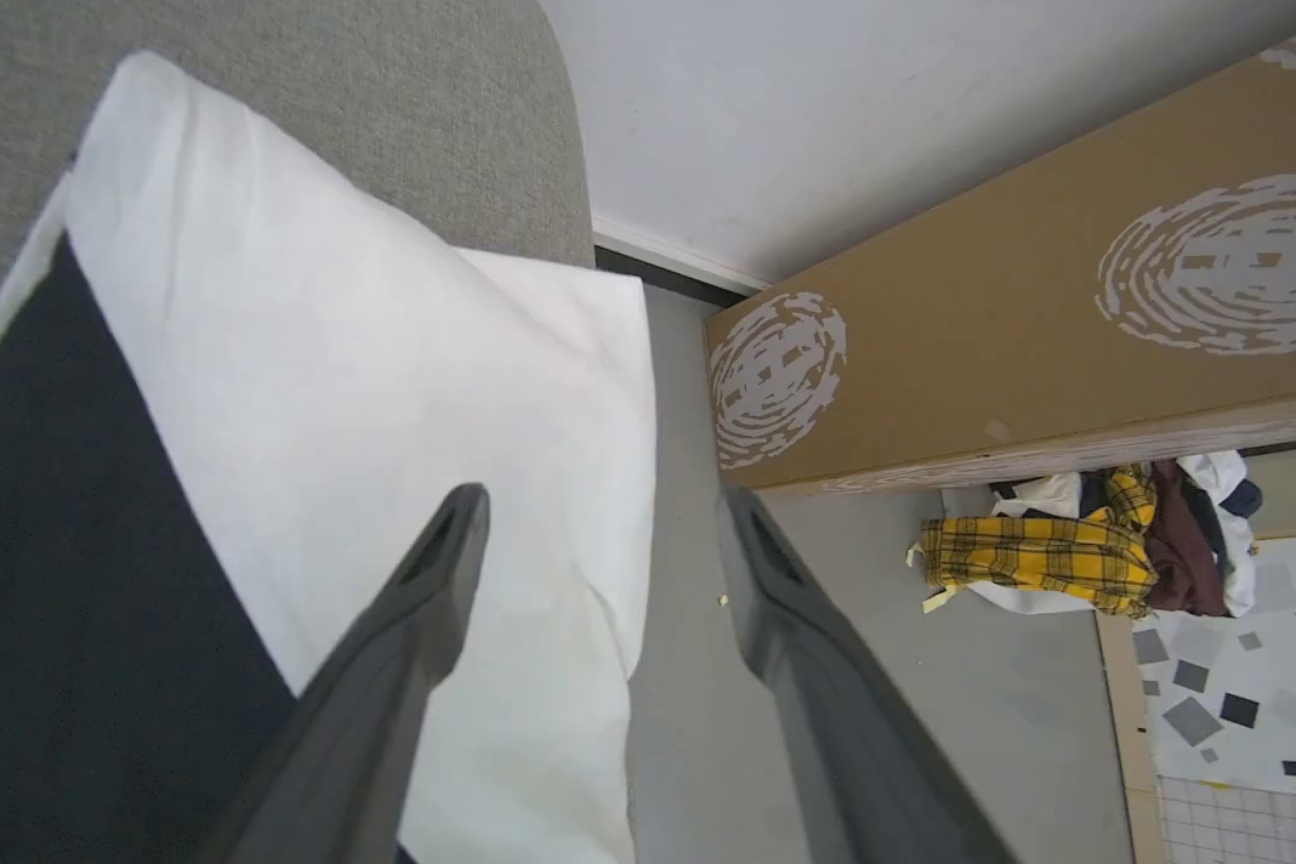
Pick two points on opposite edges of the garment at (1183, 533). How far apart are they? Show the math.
Actual span ≈ 21.0 cm
Edge pixels: (1180, 471), (1187, 611)
Span in the image = √((1187 - 1180)² + (611 - 471)²) = 140 px
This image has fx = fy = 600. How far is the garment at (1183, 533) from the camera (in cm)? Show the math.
Distance = focal length · actual span / span in the image = 600 · 21.0 / 140 = 90.0 cm
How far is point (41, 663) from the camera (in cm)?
12.2
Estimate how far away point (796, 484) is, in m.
0.700
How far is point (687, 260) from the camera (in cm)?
74.8
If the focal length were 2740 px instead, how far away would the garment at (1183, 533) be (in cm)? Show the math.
Distance = focal length · actual span / span in the image = 2740 · 21.0 / 140 = 411.0 cm
